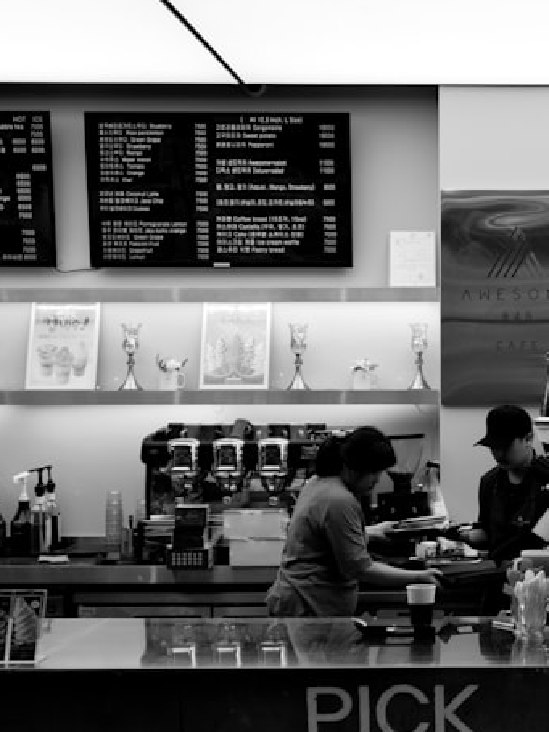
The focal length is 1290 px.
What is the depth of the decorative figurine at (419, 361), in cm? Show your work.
Opposite edges: (422, 323), (419, 390)
True size ~ 31.2 cm
Apparent size = sqrt((422 - 419)**2 + (390 - 323)**2) = 67 px
Depth = focal length * true size / apparent size = 1290 * 31.2 / 67 = 600.7 cm
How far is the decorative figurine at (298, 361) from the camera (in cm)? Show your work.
Opposite edges: (300, 323), (297, 391)
True size ~ 31.9 cm
Apparent size = sqrt((300 - 297)**2 + (391 - 323)**2) = 68 px
Depth = focal length * true size / apparent size = 1290 * 31.9 / 68 = 605.2 cm
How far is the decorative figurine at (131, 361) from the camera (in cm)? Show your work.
Opposite edges: (130, 324), (129, 391)
True size ~ 31.5 cm
Apparent size = sqrt((130 - 129)**2 + (391 - 324)**2) = 67 px
Depth = focal length * true size / apparent size = 1290 * 31.5 / 67 = 606.5 cm
